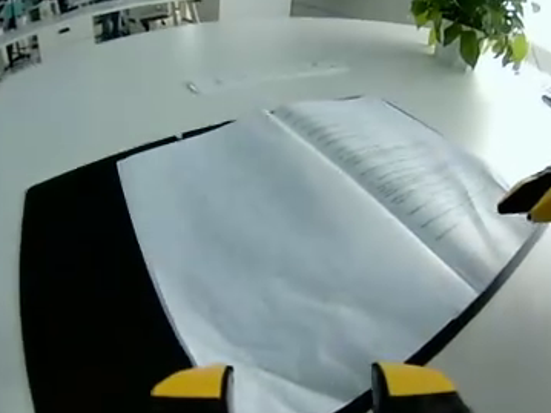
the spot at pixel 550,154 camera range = 0.40 m
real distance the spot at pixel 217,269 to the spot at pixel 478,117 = 0.50 m
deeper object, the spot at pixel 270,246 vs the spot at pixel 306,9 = the spot at pixel 306,9
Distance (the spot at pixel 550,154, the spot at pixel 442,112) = 0.22 m
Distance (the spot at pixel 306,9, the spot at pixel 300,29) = 2.86 m
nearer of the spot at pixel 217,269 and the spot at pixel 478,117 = the spot at pixel 217,269
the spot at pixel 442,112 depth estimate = 0.46 m
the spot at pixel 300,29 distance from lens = 0.86 m
